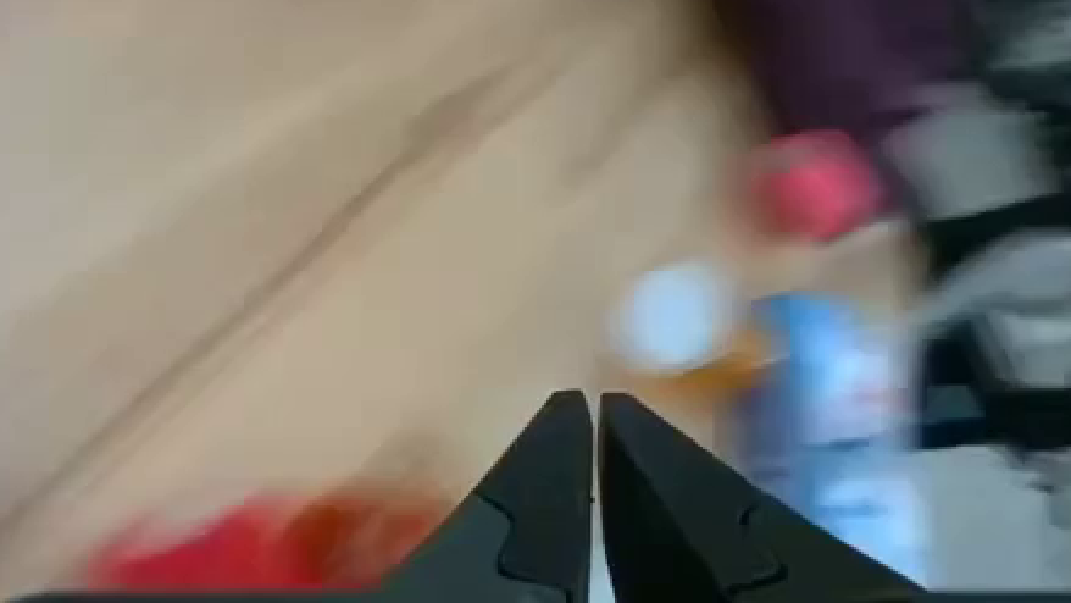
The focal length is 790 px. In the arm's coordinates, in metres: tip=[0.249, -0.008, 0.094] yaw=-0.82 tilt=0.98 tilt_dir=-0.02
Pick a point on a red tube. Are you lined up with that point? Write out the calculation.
Red tube: pixel (264, 545)
Where the gripper would land if lowered vertically: (235, 467)
Error right in the picture ≈ 0.010 m
Error up in the picture ≈ -0.017 m
Picture right, in the arm's axes = (cos(yaw), sin(yaw)) = (cos(-0.82), sin(-0.82)) = (0.682, -0.731)
Picture up, in the arm's axes = (-sin(yaw), cos(yaw)) = (0.731, 0.682)
Move = error right × picture right + error up × picture up = 0.010 × (0.682, -0.731) + (-0.017) × (0.731, 0.682) = (-0.006, -0.019) m
New position = tip + move = (0.249, -0.008) + (-0.006, -0.019) = (0.243, -0.027) m
Length of the move = √((-0.006)² + (-0.019)²) = 0.01992 m
Lined up (within 0.02 m)? 0.01992 < 0.02, so yes
